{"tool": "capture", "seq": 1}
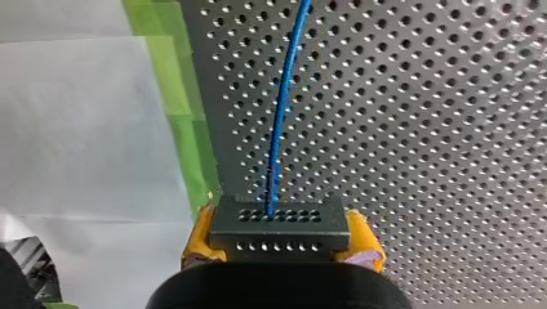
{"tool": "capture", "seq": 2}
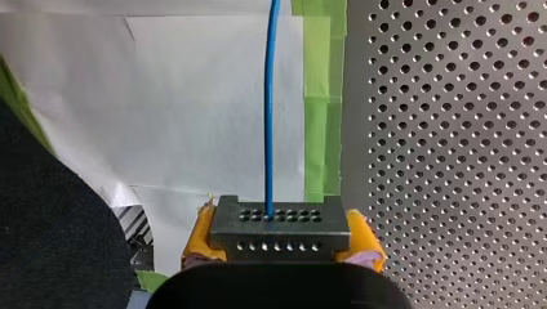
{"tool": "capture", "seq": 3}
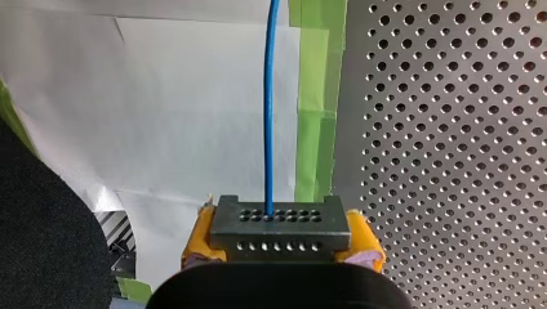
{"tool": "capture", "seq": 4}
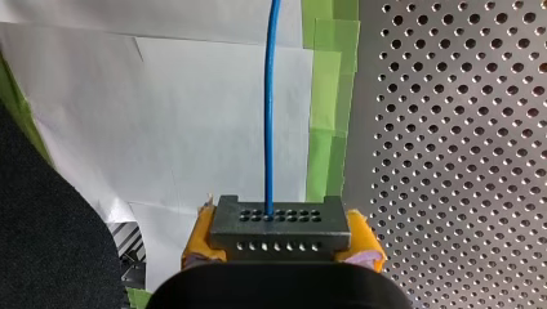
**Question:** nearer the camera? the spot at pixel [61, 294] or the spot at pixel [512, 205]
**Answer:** the spot at pixel [512, 205]

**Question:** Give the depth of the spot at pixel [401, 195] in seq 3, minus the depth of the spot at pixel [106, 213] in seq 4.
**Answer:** -16.9 cm

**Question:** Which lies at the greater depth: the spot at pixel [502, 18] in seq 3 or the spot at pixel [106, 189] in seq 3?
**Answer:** the spot at pixel [106, 189] in seq 3

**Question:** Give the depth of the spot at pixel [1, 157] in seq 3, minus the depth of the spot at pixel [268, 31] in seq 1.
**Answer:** 13.1 cm

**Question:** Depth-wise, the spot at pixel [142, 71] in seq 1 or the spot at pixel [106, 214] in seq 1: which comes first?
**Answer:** the spot at pixel [142, 71] in seq 1

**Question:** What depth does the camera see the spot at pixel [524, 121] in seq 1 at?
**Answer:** 37.6 cm

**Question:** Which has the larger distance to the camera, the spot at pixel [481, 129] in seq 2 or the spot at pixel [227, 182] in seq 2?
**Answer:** the spot at pixel [227, 182] in seq 2

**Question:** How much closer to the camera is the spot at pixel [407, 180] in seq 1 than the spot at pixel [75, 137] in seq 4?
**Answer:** 10.4 cm

